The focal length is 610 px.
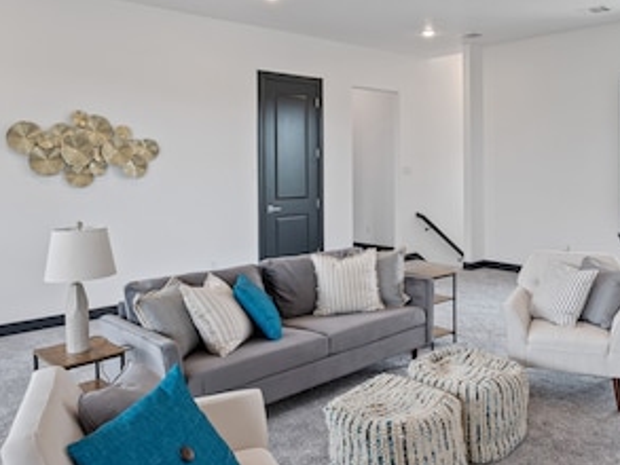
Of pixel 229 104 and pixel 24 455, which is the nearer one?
pixel 24 455

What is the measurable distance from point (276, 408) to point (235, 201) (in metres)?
3.20

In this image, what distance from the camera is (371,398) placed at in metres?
2.72

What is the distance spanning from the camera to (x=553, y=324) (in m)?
3.43

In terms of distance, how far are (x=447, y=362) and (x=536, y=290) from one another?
0.92 metres

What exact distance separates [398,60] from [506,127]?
66.8 inches

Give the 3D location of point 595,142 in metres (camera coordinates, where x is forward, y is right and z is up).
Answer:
(6.02, 3.03, 0.95)

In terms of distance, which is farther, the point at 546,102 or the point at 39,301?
the point at 546,102

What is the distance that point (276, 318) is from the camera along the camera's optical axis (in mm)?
3458

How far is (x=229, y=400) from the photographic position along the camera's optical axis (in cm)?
224

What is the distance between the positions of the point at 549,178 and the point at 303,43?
314cm

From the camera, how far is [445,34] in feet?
21.2

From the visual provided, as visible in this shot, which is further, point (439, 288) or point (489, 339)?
point (439, 288)

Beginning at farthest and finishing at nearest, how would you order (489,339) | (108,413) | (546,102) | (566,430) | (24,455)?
(546,102)
(489,339)
(566,430)
(108,413)
(24,455)

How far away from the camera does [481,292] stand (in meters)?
6.08

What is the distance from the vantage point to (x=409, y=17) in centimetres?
571

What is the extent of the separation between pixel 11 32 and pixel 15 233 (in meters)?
1.58

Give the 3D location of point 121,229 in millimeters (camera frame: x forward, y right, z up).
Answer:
(5718, -1617, 54)

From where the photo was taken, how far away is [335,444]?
103 inches

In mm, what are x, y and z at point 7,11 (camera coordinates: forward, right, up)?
(5024, -2318, 1749)

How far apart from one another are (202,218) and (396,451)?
4.14 meters

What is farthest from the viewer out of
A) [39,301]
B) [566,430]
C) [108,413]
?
[39,301]

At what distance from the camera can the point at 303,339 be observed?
11.3 feet
